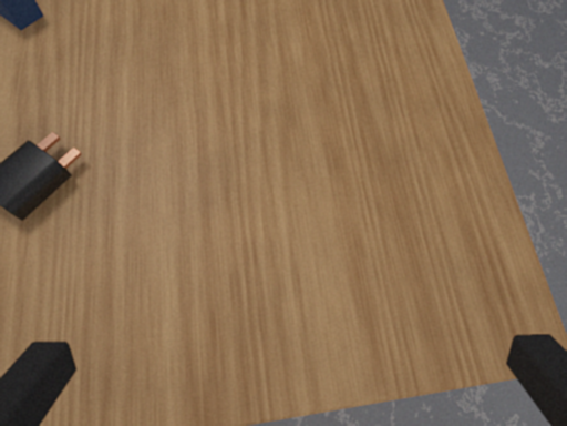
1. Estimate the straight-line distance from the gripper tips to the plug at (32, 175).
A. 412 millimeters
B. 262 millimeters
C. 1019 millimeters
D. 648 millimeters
B
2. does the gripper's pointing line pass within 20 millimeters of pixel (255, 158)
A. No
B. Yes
A
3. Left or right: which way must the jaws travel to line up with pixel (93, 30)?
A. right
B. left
B
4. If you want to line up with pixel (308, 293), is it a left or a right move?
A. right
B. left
A
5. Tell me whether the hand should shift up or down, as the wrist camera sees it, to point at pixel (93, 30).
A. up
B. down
A
